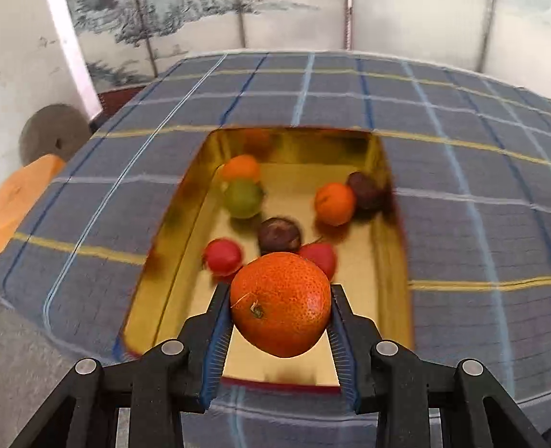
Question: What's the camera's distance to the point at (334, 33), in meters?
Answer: 0.851 m

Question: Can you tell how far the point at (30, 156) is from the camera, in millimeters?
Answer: 1061 mm

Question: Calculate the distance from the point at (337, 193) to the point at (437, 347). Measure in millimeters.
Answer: 149 mm

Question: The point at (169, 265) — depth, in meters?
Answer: 0.225 m

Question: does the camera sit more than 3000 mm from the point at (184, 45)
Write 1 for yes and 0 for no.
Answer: 0

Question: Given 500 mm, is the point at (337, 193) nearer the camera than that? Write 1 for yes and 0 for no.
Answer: 1

